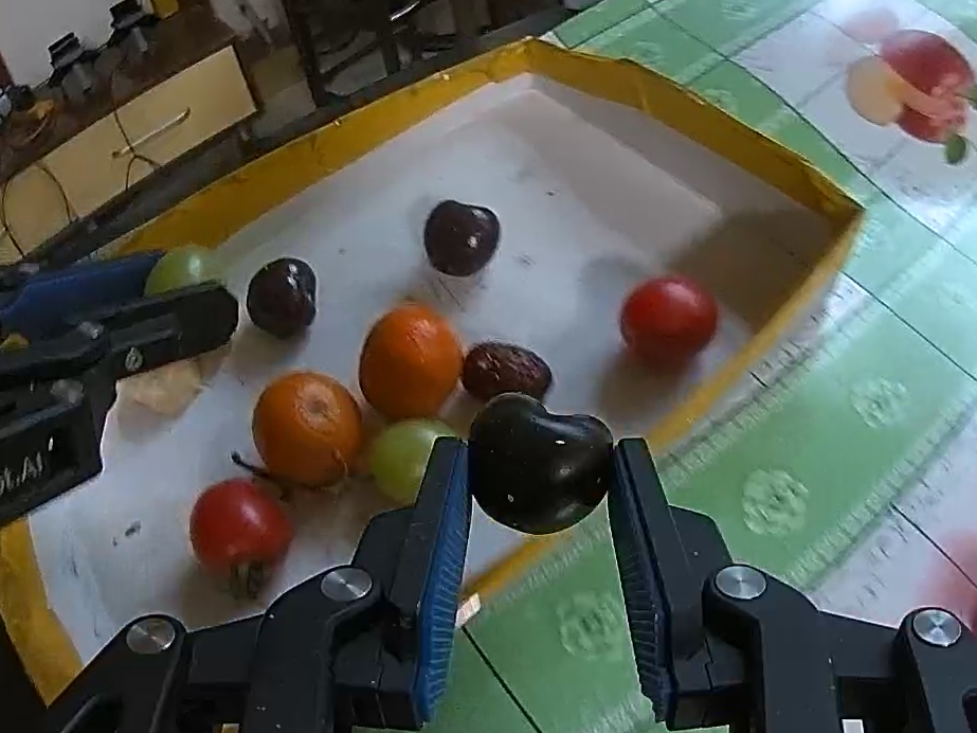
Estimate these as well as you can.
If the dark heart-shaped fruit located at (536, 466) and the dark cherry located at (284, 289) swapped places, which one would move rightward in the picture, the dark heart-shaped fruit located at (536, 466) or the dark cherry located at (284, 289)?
The dark cherry
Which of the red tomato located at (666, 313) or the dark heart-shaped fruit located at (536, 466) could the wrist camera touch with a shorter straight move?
The dark heart-shaped fruit
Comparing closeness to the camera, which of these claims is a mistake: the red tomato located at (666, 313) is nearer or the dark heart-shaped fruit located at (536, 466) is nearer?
The red tomato is nearer
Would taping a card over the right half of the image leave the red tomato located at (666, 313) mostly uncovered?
No
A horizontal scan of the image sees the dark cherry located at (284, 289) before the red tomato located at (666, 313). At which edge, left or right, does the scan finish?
Right
